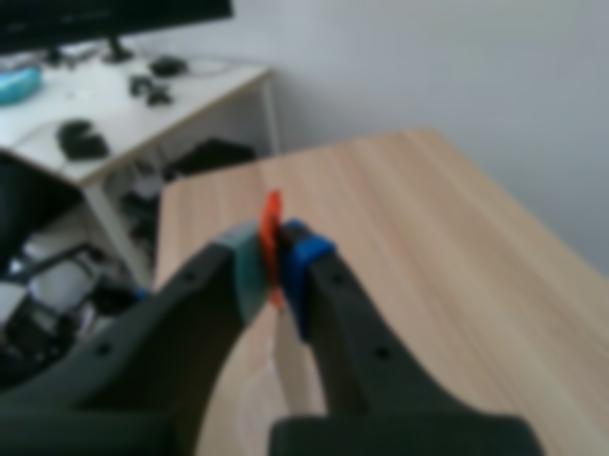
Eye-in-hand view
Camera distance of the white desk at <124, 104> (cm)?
111.8 centimetres

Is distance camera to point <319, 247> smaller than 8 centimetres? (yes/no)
no

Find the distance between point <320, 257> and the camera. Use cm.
10.1 centimetres

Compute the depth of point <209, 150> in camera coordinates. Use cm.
141.0 centimetres

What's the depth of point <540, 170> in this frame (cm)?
95.1 centimetres

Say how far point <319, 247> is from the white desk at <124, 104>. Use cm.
122.2 centimetres

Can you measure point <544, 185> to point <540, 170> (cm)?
4.8 centimetres

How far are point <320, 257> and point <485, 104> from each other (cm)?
98.9 centimetres

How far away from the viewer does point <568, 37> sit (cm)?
75.8 centimetres

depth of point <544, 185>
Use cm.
96.9 centimetres

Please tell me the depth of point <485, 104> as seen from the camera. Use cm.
93.0 centimetres

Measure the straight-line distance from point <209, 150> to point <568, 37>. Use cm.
112.8 centimetres

